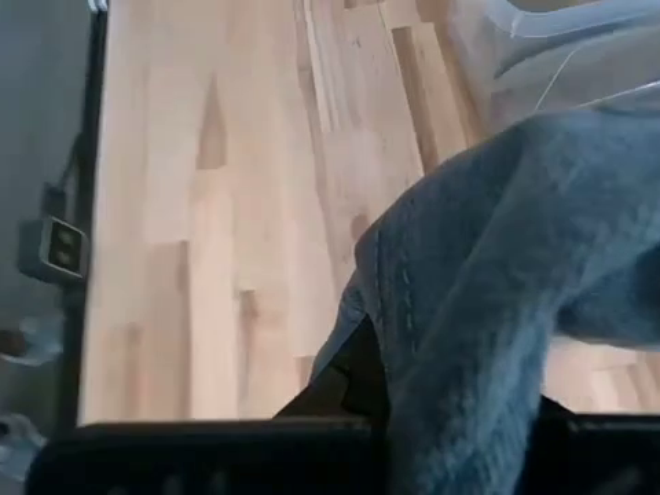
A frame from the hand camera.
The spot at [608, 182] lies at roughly 68 millimetres from the camera.
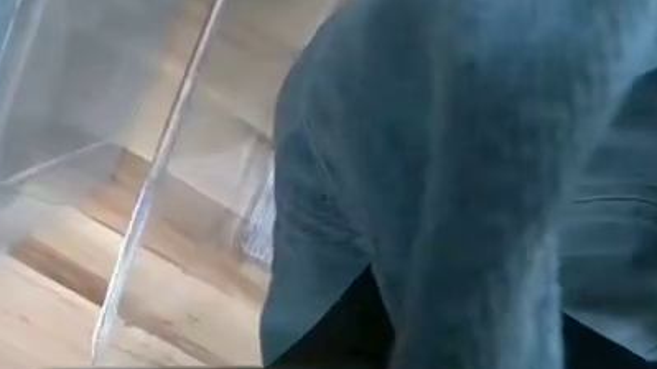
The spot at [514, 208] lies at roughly 64 millimetres from the camera.
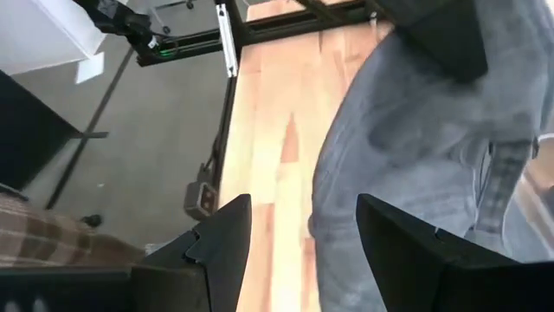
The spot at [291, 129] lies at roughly 507 millimetres from the camera.
